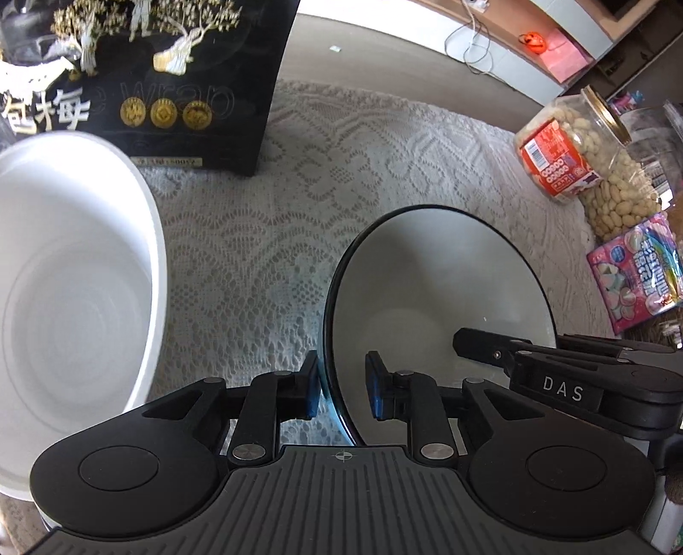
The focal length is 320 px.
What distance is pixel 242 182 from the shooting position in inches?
7.54

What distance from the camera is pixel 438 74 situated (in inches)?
46.57

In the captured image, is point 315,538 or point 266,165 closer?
point 315,538

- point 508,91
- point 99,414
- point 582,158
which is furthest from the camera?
point 508,91

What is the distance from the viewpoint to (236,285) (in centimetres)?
17.0

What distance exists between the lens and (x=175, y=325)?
0.151 meters

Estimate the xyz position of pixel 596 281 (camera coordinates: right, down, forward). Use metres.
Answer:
(0.333, 0.001, 0.319)

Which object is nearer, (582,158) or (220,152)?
(220,152)

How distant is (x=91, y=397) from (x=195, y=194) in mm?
135

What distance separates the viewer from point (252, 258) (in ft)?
0.585

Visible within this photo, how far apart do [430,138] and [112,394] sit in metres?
0.317

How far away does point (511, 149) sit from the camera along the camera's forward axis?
1.094ft

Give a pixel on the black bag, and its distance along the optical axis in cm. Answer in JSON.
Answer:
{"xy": [171, 86], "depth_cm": 11.9}

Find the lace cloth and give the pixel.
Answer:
(363, 162)

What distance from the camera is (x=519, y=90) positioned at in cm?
153.1

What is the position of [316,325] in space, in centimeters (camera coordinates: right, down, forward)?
(-1.5, 2.5, 18.1)

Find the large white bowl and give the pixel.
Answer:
(64, 278)

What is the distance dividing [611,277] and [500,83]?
1.762m

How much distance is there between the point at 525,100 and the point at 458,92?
0.748 m

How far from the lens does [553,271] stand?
28.5 cm
